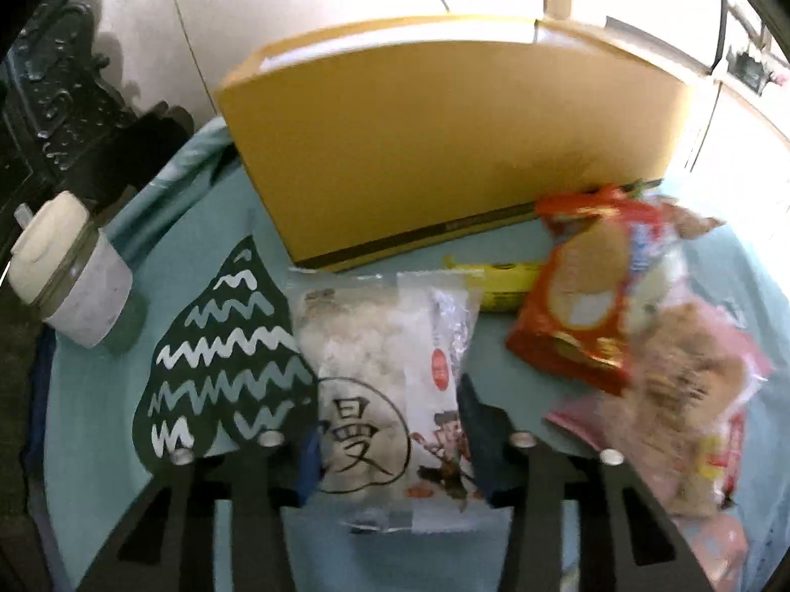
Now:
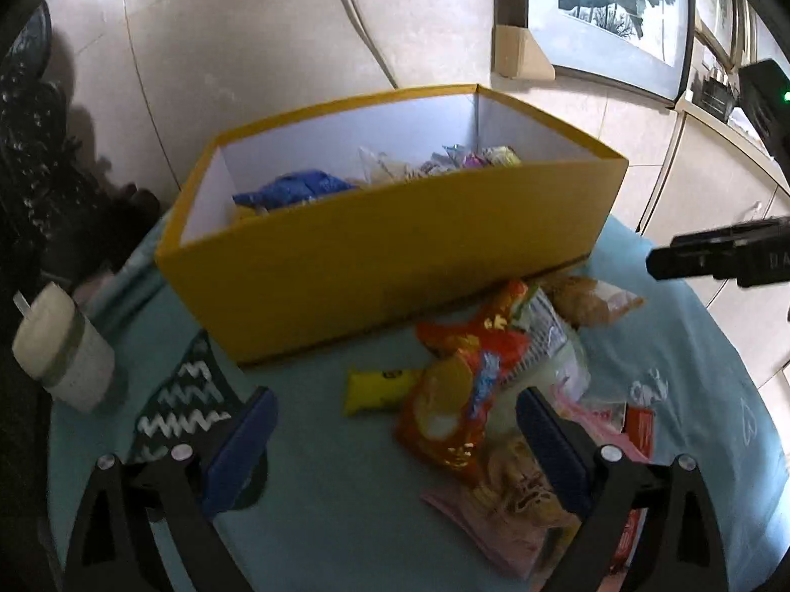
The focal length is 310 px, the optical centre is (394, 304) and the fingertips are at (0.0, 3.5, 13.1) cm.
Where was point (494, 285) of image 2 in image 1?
[587, 190]
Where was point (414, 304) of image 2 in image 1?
[505, 200]
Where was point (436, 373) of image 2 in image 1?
[575, 245]
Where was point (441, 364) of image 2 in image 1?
[579, 236]
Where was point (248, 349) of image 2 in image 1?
[315, 239]
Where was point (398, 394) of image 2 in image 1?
[514, 287]
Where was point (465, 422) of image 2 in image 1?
[620, 302]
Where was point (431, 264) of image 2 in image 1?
[539, 144]
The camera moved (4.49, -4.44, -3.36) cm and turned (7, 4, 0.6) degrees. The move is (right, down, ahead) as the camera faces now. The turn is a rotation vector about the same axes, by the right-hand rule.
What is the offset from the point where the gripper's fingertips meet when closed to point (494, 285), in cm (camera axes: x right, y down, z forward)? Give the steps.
Same point in image 1: (587, 190)
Lens distortion: too large to triangulate
Depth by eye ~ 22.4 cm
Right of the camera ~ 7.5 cm
Down from the camera ~ -1.5 cm
From the fingertips = (right, down, depth) - fingertips = (7.5, -1.5, 22.4) - (0.0, 3.5, 13.1) = (7.5, -5.0, 9.3) cm
Between the fingers? no
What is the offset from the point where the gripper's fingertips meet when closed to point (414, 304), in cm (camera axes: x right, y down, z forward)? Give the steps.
Same point in image 1: (505, 200)
Lens distortion: too large to triangulate
Depth by eye ~ 20.8 cm
Right of the camera = (x - centre x) * depth / focal length = (414 - 394) * 20.8 / 310 = 1.3 cm
Down from the camera = (y - centre y) * depth / focal length = (304 - 304) * 20.8 / 310 = 0.0 cm
From the fingertips = (right, down, depth) - fingertips = (1.3, 0.0, 20.8) - (0.0, 3.5, 13.1) = (1.3, -3.5, 7.7) cm
Between the fingers? no
